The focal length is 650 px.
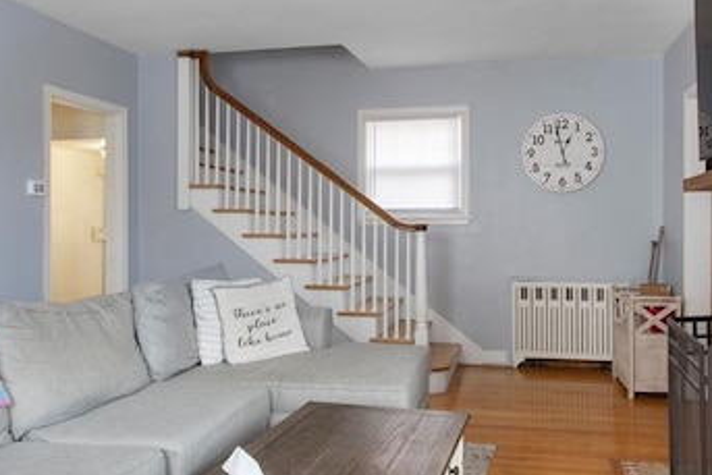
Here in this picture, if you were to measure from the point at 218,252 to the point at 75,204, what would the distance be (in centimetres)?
230

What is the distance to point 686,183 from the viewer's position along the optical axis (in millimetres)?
2780

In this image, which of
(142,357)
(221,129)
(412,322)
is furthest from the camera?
(221,129)

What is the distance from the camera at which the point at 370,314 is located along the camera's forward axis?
4.61 metres

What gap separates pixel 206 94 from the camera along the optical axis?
537 cm

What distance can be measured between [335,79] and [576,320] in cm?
287

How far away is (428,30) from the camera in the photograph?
4437 millimetres

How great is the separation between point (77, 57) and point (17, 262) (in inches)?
58.2

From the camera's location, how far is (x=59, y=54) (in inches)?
173

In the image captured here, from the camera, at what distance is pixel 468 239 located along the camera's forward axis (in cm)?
549

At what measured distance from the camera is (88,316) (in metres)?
2.64

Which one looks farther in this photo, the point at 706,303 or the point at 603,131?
the point at 603,131

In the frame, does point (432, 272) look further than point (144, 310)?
Yes

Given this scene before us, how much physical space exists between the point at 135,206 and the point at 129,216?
0.11m

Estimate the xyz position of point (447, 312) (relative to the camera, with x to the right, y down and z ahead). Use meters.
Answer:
(0.78, 0.64, 5.51)

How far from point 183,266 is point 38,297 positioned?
123 cm

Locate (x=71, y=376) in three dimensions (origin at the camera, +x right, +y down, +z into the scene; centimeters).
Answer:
(-101, 50, 234)

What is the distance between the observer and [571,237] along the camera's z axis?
17.2 feet

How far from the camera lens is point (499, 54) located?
5.11 m

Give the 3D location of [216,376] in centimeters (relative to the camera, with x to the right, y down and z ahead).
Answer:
(-62, 63, 294)

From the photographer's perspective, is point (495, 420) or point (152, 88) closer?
point (495, 420)

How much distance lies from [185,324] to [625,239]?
357 centimetres

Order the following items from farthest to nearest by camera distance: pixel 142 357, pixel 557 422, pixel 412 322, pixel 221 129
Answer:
pixel 221 129, pixel 412 322, pixel 557 422, pixel 142 357
